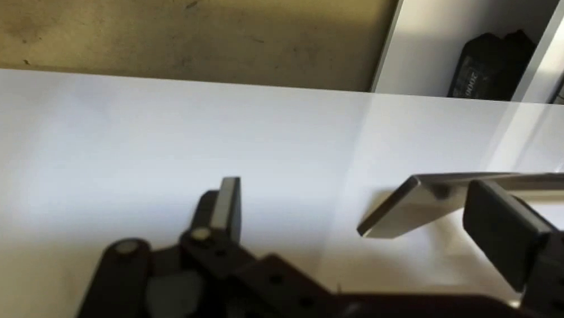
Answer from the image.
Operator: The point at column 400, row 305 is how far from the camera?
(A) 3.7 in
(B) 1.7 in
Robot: A
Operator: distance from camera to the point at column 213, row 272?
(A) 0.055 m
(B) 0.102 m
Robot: B
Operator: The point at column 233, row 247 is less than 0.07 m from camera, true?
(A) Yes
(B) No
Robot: B
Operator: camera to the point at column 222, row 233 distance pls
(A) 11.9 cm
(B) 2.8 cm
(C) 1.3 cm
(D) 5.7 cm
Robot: A
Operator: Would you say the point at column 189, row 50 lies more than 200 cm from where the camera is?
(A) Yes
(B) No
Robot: B
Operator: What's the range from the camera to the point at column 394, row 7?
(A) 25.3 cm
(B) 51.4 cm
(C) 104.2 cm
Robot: C
